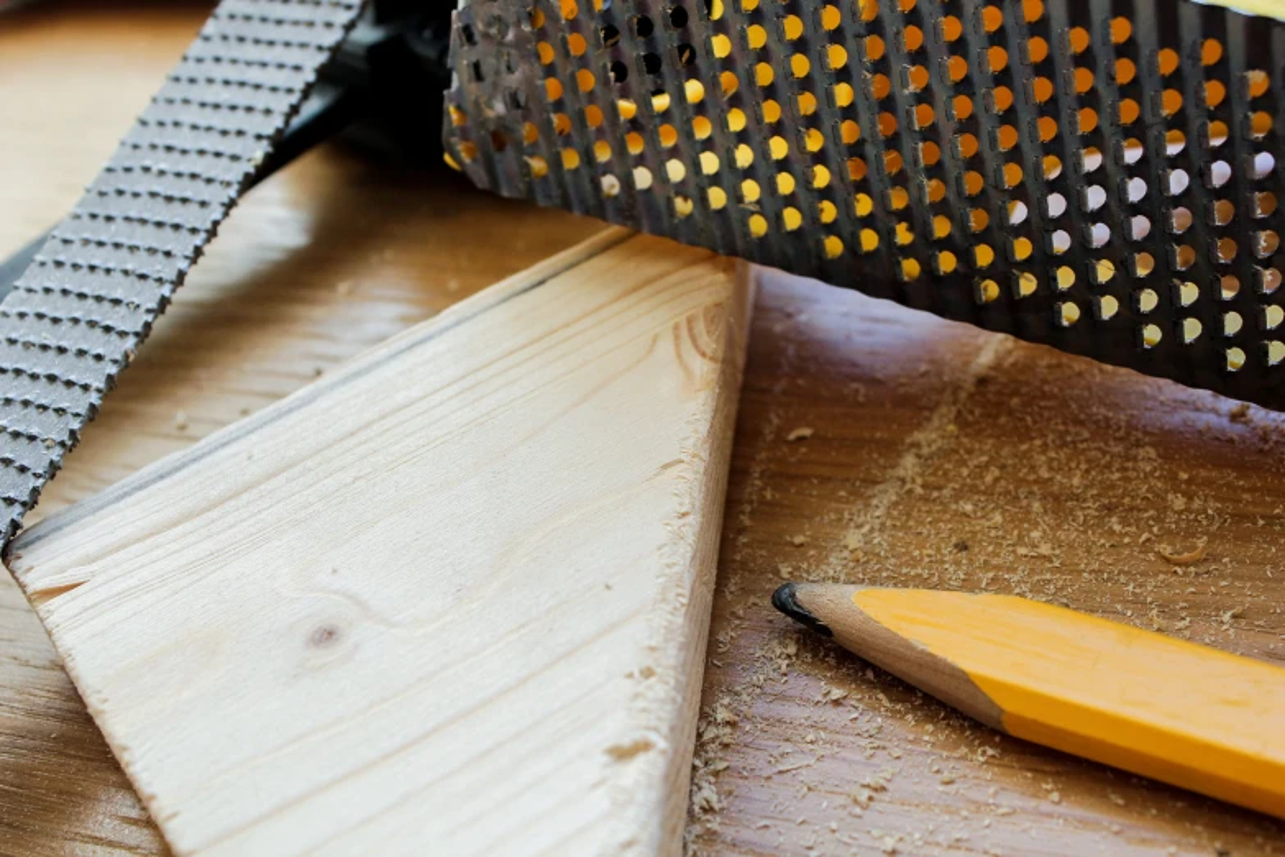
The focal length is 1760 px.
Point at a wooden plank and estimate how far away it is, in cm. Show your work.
Position in the image: (425, 580)
Edges: (123, 757), (734, 403)
Size in pixels = √((734 − 123)² + (757 − 403)²) = 706 px
Real size ≈ 6.8 cm
Distance = focal length × real size / size in pixels = 1760 × 6.8 / 706 = 17.0 cm
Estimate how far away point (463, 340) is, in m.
0.20
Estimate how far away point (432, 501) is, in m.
0.18
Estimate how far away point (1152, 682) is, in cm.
15.7
